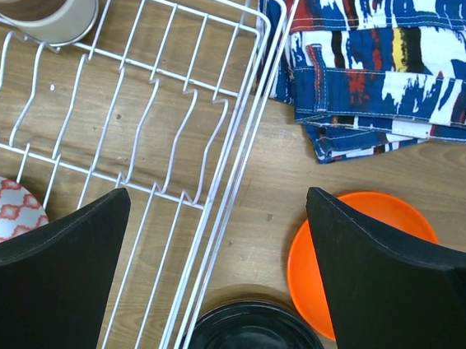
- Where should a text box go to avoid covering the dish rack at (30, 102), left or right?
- right
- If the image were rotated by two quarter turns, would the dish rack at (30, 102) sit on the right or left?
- right
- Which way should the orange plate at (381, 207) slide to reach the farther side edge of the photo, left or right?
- left
